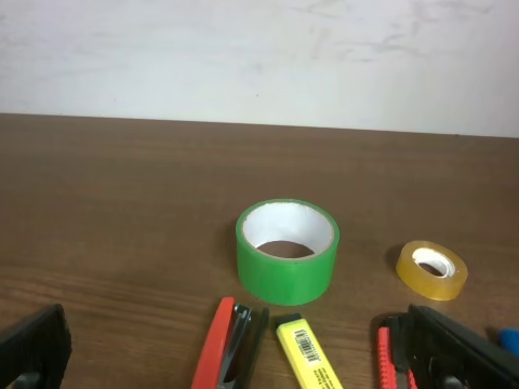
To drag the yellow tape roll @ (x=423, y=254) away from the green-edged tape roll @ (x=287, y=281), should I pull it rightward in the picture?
yes
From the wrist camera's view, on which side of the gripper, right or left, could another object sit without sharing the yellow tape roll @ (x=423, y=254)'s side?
left
